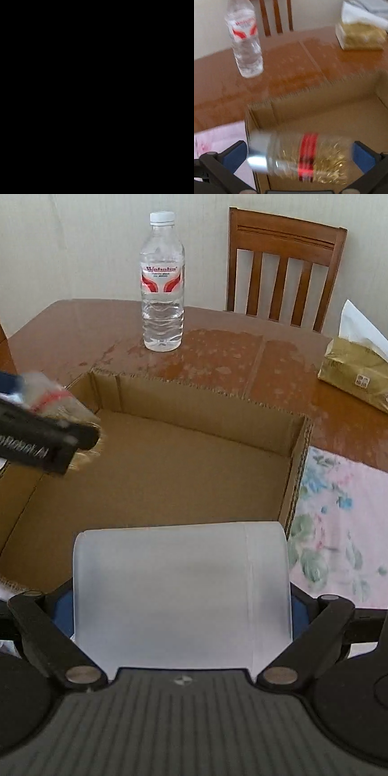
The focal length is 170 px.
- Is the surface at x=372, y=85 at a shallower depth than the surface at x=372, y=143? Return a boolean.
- false
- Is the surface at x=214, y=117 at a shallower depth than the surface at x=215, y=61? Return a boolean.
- true
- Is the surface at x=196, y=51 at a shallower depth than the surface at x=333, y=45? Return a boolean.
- false
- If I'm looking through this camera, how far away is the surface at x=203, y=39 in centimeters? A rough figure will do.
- 105 cm.
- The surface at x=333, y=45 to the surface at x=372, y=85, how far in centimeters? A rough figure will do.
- Just about 22 cm.
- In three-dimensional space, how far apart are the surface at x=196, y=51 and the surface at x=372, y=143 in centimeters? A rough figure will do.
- They're about 123 cm apart.
